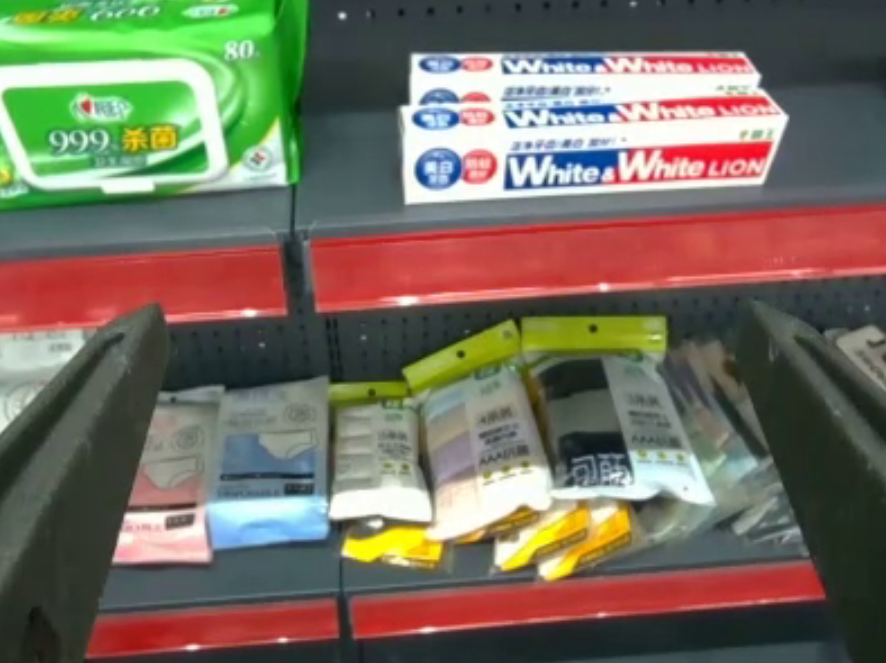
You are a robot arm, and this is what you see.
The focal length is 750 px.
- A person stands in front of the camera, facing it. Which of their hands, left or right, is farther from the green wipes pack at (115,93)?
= left
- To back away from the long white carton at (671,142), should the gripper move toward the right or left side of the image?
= left
